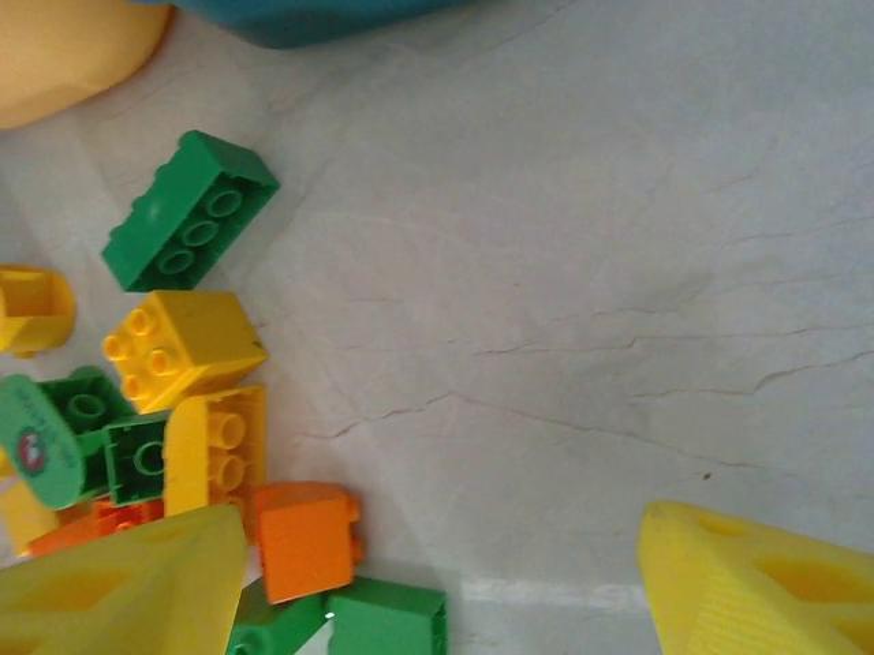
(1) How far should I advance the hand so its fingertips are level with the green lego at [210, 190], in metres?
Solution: roughly 0.122 metres
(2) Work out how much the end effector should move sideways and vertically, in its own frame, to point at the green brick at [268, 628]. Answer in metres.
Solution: 0.054 metres left; 0.088 metres down
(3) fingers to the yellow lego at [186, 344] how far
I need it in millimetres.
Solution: roughly 122 millimetres
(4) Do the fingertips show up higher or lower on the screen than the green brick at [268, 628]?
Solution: higher
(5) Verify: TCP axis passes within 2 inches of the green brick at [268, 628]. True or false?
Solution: false
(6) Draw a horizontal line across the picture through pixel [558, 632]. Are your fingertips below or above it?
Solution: above
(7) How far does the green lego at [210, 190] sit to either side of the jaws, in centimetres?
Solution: 7.9 centimetres left
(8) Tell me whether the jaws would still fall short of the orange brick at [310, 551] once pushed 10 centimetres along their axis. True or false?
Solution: false
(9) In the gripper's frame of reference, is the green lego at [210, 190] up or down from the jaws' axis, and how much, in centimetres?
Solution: 3.3 centimetres up
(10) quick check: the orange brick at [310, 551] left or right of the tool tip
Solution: left
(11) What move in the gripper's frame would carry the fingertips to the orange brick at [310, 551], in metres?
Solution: 0.042 metres left; 0.074 metres down; 0.060 metres forward
